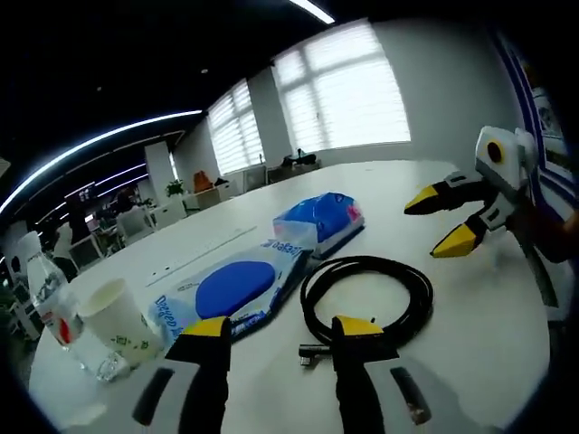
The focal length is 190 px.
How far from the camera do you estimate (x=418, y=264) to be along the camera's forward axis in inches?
7.73

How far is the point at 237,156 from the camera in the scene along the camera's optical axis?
410.1 cm

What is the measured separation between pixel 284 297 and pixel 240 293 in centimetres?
5.1

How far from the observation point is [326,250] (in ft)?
0.88

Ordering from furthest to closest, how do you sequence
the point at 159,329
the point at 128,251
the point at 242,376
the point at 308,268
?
the point at 128,251 → the point at 308,268 → the point at 159,329 → the point at 242,376

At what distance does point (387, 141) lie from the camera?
1893 mm

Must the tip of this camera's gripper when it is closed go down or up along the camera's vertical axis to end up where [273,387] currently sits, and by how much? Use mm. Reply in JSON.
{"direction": "down", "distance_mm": 69}

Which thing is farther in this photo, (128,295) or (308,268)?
(308,268)

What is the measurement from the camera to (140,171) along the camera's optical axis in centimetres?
435.7

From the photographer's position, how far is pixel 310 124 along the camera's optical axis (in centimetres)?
258.0

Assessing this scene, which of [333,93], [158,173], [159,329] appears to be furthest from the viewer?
[158,173]

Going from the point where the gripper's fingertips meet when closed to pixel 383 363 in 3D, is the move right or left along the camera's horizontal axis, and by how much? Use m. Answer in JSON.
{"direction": "right", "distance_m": 0.042}

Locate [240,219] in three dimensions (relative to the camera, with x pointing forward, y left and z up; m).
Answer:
(0.582, 0.145, 0.032)

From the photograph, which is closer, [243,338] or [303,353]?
[303,353]

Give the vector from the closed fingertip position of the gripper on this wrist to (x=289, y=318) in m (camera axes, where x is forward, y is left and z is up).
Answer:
(0.054, -0.006, -0.039)

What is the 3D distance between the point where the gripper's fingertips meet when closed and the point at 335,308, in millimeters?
78

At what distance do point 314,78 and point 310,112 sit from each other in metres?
0.57

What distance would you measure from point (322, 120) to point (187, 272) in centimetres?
274.9

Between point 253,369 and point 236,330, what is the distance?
0.04m

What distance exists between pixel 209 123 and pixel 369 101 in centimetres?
420.9

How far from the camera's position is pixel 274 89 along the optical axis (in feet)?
8.71

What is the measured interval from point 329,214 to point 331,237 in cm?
3.8

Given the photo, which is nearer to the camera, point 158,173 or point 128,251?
point 128,251

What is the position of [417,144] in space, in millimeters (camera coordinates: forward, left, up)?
(1598, -1445, 946)

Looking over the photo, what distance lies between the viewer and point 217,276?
239 millimetres

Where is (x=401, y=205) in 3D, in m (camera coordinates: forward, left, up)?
(0.391, -0.269, 0.056)

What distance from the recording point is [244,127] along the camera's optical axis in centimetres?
357.7
